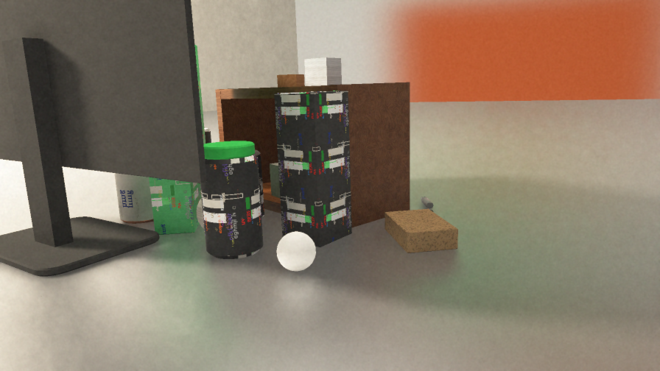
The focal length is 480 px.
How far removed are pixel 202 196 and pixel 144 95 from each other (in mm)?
143

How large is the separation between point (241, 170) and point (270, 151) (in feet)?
1.353

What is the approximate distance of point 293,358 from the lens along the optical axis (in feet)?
1.243

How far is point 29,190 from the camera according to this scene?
2.155ft

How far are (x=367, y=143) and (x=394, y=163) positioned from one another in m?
0.073

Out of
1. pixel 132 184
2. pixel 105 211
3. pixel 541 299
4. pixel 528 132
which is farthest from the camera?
pixel 528 132

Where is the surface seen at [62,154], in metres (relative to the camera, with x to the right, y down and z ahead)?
(-0.356, -0.042, 0.641)

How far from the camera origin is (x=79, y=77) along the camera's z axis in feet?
1.918

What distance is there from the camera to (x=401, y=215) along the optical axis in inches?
26.66

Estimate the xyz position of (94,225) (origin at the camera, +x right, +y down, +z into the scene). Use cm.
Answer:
(-36.4, 6.2, 74.5)

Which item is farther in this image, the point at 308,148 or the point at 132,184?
the point at 132,184

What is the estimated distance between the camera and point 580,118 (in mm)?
2462

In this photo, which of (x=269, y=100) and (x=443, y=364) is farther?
(x=269, y=100)

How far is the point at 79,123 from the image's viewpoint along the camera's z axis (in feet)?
1.978

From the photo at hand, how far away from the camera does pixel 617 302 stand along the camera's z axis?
452 mm

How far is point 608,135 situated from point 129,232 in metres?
1.659

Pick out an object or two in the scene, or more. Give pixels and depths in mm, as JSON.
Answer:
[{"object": "jar", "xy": [231, 200], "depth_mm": 585}, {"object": "cube", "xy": [323, 71], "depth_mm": 757}, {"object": "ball", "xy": [296, 251], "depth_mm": 535}, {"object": "box", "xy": [420, 230], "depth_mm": 603}]

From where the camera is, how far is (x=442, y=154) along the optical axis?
4.669 feet
